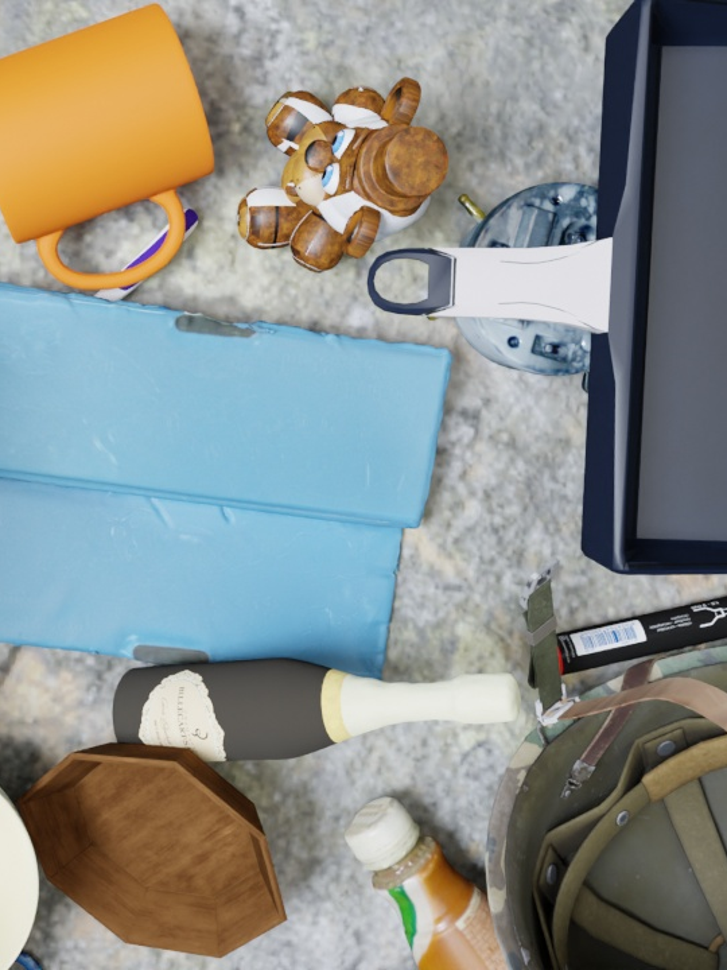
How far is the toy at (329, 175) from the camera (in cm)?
54.9
